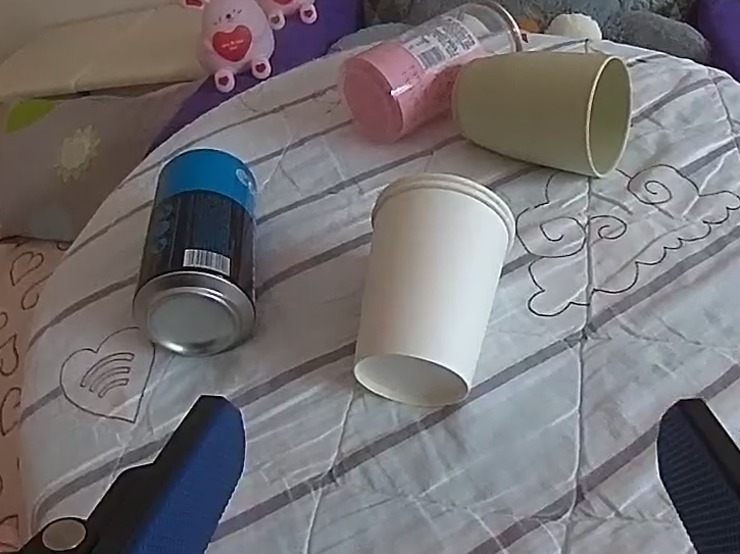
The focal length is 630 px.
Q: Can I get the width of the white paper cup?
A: ~0.059 m
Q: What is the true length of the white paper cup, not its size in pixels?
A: ~0.111 m
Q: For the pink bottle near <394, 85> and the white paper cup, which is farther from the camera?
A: the pink bottle
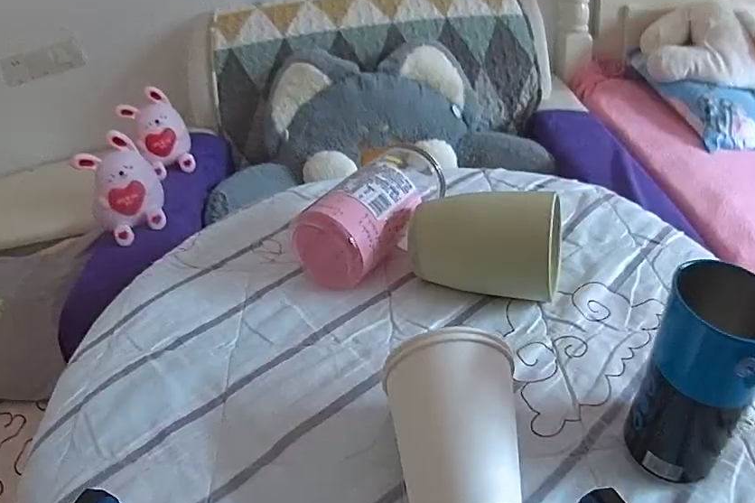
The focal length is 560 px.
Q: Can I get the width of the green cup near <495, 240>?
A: ~0.071 m
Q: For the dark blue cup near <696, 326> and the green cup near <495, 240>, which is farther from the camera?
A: the green cup
